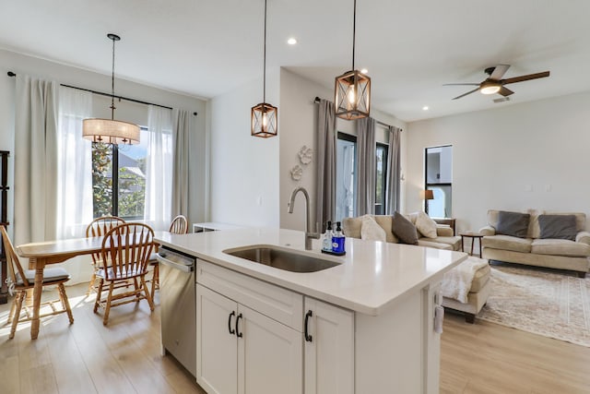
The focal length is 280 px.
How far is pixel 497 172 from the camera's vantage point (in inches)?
226

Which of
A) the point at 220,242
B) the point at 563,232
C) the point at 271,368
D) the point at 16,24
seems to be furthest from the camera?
the point at 563,232

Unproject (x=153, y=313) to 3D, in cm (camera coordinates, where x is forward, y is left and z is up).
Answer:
(297, 149, -122)

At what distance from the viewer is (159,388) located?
182 centimetres

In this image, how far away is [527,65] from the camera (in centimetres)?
382

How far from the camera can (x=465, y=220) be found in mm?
6145

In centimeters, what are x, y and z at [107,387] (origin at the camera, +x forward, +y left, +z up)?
(184, 122, -124)

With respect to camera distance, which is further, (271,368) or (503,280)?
(503,280)

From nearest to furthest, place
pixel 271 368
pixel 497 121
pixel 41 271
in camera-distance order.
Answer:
pixel 271 368
pixel 41 271
pixel 497 121

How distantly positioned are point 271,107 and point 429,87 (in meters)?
3.30

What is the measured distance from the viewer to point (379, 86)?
4605 mm

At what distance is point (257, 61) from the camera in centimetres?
369

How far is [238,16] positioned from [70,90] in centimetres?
265

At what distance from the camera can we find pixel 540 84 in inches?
177

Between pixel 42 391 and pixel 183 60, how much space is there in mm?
3541

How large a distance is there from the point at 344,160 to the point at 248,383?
172 inches

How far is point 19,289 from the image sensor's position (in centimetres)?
243

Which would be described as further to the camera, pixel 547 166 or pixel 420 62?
pixel 547 166

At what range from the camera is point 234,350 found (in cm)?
147

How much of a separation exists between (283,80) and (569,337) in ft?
13.4

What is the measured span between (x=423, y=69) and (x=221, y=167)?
3483 mm

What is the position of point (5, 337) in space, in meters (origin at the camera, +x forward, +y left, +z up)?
(2.41, 2.47, -1.20)

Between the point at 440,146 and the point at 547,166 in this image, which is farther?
the point at 440,146
